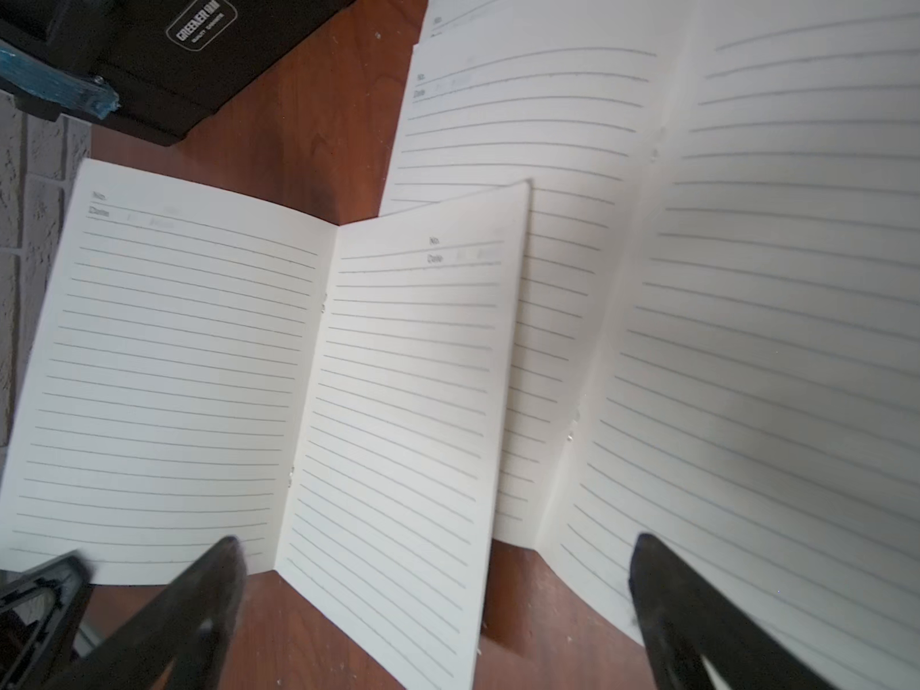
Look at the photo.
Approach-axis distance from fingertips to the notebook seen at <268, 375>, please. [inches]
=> 5.2
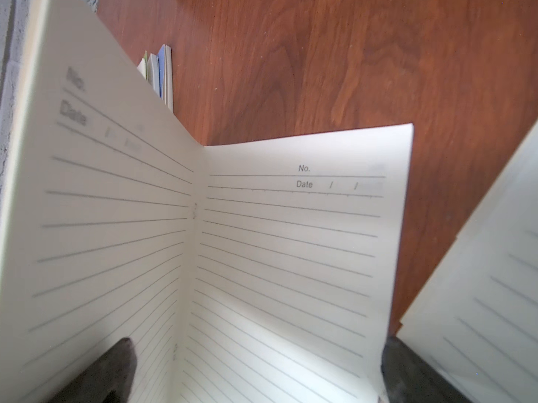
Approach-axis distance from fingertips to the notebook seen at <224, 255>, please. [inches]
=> 2.9
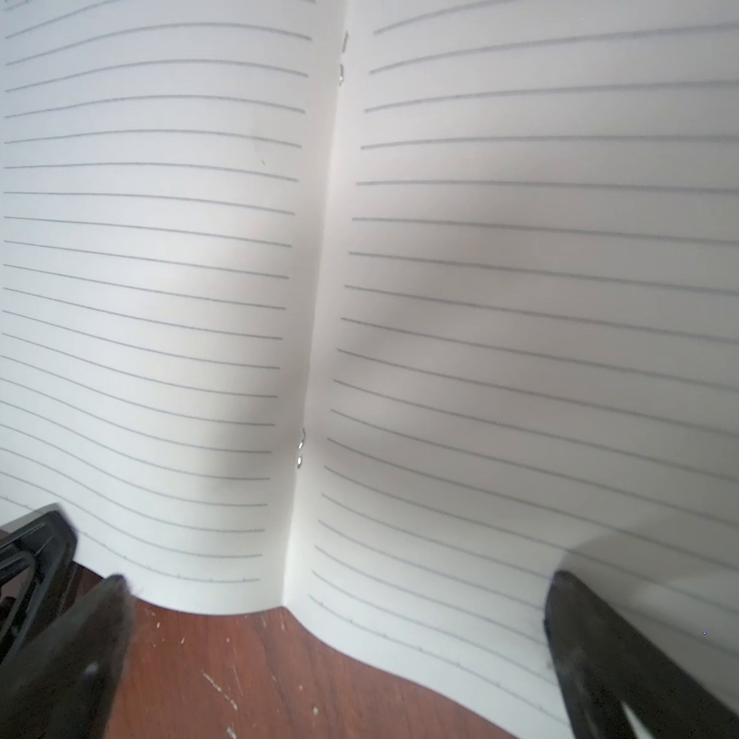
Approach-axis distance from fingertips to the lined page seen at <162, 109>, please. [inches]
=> 3.3
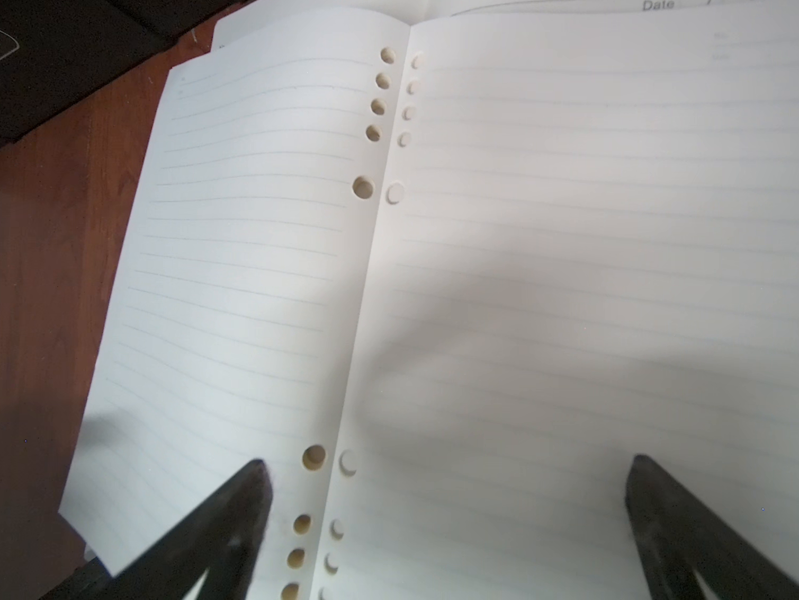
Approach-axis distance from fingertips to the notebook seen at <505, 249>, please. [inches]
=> 1.8
